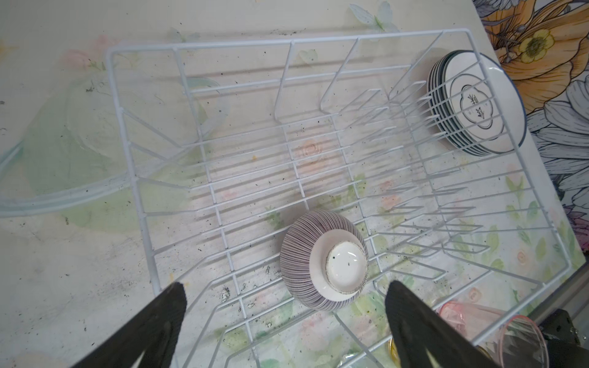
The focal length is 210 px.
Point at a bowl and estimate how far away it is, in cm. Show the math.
Location: (324, 252)
Edge pixels: (279, 260), (367, 260)
Apparent size = 367 - 279 = 88 px
True size: about 9.7 cm
Distance = focal length * true size / apparent size = 210 * 9.7 / 88 = 23.1 cm
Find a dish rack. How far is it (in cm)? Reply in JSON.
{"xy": [299, 134], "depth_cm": 32.1}
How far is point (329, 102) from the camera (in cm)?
34.8
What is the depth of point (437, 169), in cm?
38.6
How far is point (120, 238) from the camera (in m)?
0.235
